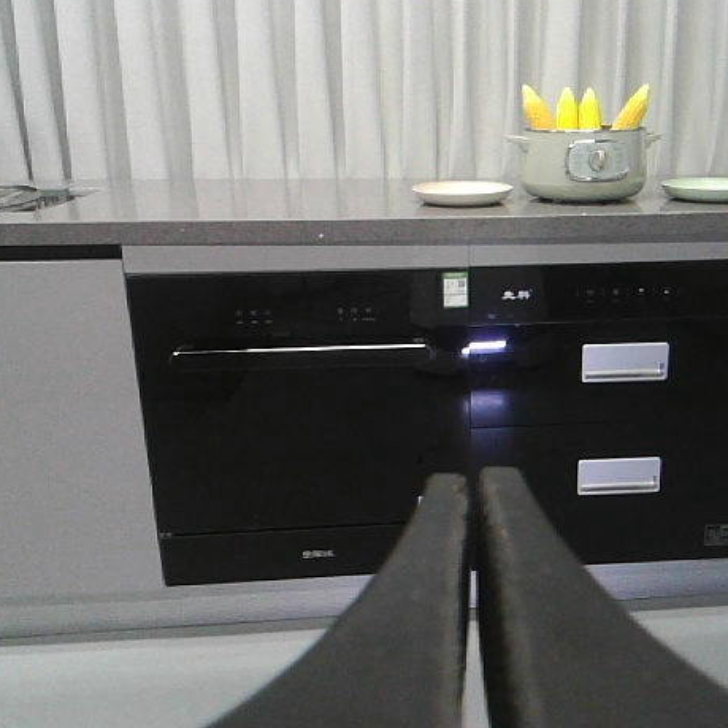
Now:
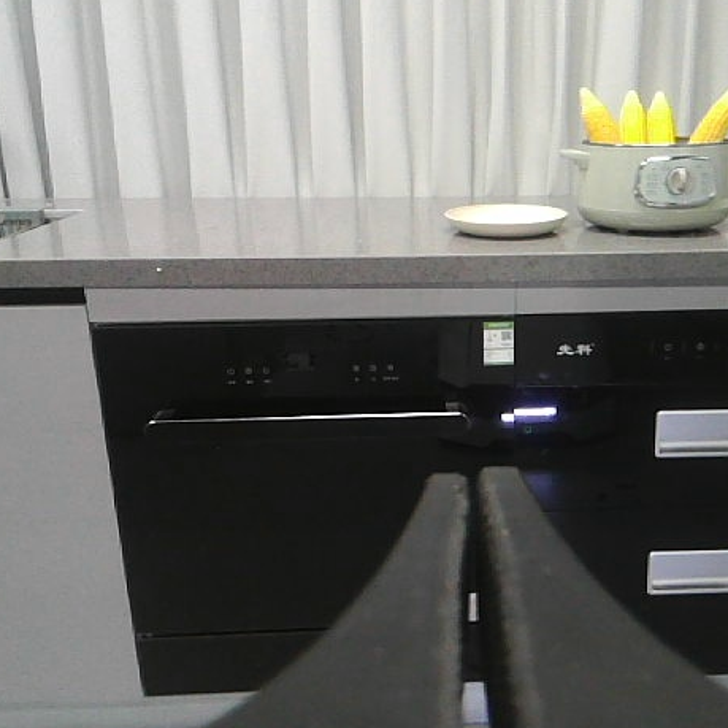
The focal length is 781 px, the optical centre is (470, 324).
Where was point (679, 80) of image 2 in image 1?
[611, 78]
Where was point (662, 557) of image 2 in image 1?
[588, 464]
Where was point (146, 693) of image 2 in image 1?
[167, 584]
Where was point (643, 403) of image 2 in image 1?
[571, 338]
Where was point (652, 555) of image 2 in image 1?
[580, 463]
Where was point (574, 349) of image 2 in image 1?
[516, 294]
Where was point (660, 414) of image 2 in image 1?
[585, 347]
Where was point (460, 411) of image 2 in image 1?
[425, 344]
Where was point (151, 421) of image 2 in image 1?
[175, 352]
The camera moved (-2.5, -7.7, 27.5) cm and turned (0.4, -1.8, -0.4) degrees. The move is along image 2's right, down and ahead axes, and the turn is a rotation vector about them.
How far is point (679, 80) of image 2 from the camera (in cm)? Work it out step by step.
In image 1: (611, 78)
Lens distortion: small
Without the rotation = (611, 78) rotated by (-0.4, 1.8, 0.4) degrees = (638, 84)
Shift in x = 638 - 679 = -41 px
Pixels from centre = 638 - 470 = 168 px
Depth = (focal length * move right - pixels from centre * move ahead) / shift = (781 * (-2.5) - 168 * 27.5) / (-41) = (-1952.5 - 4620) / (-41) = -6572.5 / (-41) = 160.3 cm
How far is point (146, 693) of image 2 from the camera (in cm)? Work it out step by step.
In image 1: (167, 584)
Lens distortion: small
Without the rotation = (167, 584) rotated by (-0.4, 1.8, 0.4) degrees = (192, 585)
Shift in y = 585 - 693 = -108 px
Pixels from centre = 585 - 324 = 261 px
Depth = (focal length * move down - pixels from centre * move ahead) / shift = (781 * (-7.7) - 261 * 27.5) / (-108) = (-6013.7 - 7177.5) / (-108) = -13191.2 / (-108) = 122.1 cm
